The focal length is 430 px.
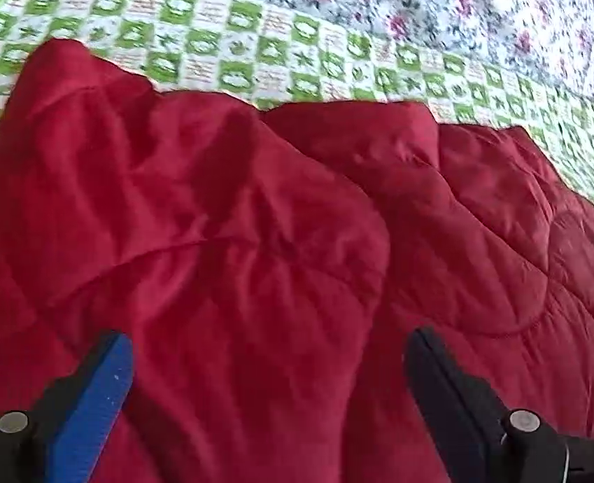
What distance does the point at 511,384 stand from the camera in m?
0.184

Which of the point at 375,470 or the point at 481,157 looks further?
the point at 481,157

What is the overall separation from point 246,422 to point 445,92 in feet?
1.749

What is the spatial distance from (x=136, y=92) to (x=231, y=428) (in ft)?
0.617

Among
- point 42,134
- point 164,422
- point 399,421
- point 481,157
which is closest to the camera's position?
point 164,422

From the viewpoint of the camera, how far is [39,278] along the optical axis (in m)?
0.152

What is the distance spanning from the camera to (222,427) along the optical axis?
0.470ft

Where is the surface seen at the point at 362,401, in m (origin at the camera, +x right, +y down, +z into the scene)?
(0.026, 0.063, 0.161)

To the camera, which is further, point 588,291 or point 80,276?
point 588,291

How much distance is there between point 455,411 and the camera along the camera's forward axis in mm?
82

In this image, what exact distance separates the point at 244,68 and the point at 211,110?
22.9cm

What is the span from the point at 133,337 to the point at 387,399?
0.336 ft

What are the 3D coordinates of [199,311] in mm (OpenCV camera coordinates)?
(-38, 27, 164)

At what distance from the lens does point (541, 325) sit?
0.214m

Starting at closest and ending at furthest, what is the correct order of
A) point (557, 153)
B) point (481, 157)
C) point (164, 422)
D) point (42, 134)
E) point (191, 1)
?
point (164, 422) < point (42, 134) < point (481, 157) < point (191, 1) < point (557, 153)

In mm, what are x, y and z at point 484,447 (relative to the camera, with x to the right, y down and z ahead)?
(36, 39, 70)

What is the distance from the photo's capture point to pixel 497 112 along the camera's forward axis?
0.571 m

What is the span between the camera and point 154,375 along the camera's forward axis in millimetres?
146

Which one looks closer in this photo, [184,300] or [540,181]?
[184,300]

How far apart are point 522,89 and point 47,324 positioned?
0.722 meters

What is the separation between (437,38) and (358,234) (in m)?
0.499

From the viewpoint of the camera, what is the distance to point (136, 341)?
0.151 metres

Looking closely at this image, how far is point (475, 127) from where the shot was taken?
0.337m
